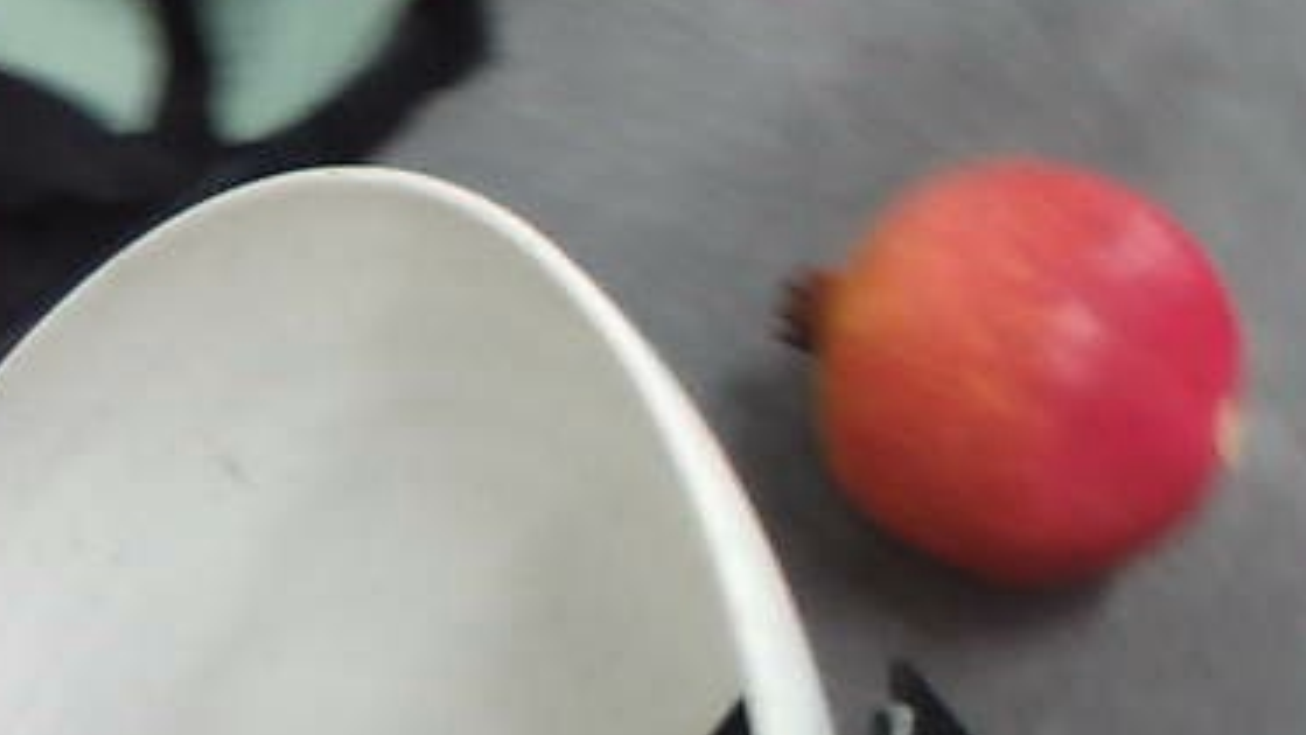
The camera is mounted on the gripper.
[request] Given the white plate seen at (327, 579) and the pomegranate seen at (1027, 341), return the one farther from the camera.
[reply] pomegranate
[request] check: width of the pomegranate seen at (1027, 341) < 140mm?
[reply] Yep.
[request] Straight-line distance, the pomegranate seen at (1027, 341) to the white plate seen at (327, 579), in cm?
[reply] 12.0
